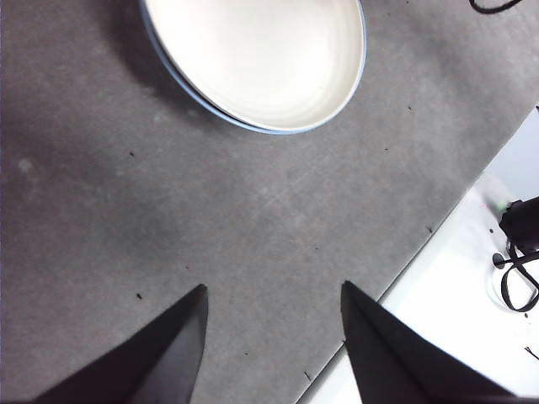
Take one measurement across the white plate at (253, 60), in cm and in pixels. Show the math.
True size ≈ 18.6 cm
Edge pixels: (166, 67), (363, 67)
Size in the image = 363 - 166 = 197 px
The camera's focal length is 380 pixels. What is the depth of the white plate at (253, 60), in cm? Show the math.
Depth = focal length · true size / size in the image = 380 · 18.6 / 197 = 35.9 cm
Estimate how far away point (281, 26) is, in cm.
38.5
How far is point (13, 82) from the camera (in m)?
0.314
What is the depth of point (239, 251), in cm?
34.7
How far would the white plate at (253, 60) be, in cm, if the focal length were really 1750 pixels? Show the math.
Depth = focal length · true size / size in the image = 1750 · 18.6 / 197 = 165.2 cm
